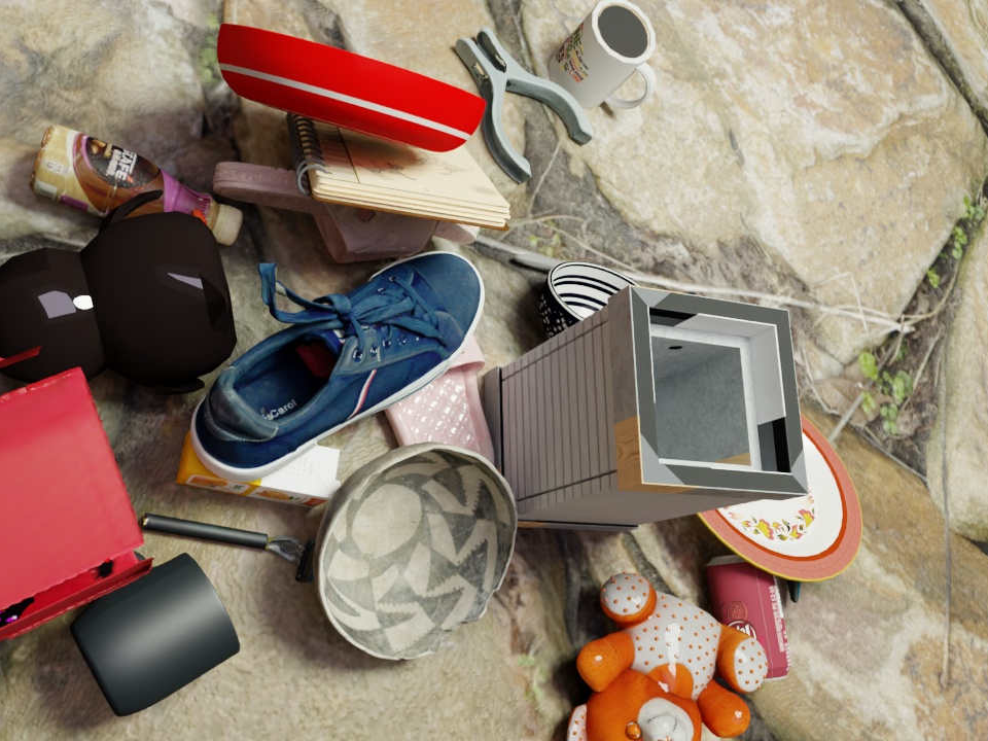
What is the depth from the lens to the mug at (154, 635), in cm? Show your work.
Opposite edges: (90, 670), (219, 598)
Real size parallel to the image plane ≈ 10.8 cm
Size in pixels = √((219 - 90)² + (670 - 598)²) = 148 px
Focal length ≈ 940 px
Depth = focal length × real size / size in pixels = 940 × 10.8 / 148 = 68.6 cm
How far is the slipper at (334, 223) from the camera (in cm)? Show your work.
Opposite edges: (218, 163), (473, 242)
Real size parallel to the image plane ≈ 23.2 cm
Size in pixels = √((473 - 218)² + (242 - 163)²) = 267 px
Depth = focal length × real size / size in pixels = 940 × 23.2 / 267 = 81.7 cm
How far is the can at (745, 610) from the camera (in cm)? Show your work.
Opposite edges: (746, 562), (767, 680)
Real size parallel to the image plane ≈ 11.3 cm
Size in pixels = √((767 - 746)² + (680 - 562)²) = 120 px
Depth = focal length × real size / size in pixels = 940 × 11.3 / 120 = 88.5 cm
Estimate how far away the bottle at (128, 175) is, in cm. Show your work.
Opposite edges: (36, 155), (241, 228)
Real size parallel to the image plane ≈ 18.0 cm
Size in pixels = √((241 - 36)² + (228 - 155)²) = 218 px
Depth = focal length × real size / size in pixels = 940 × 18.0 / 218 = 77.6 cm
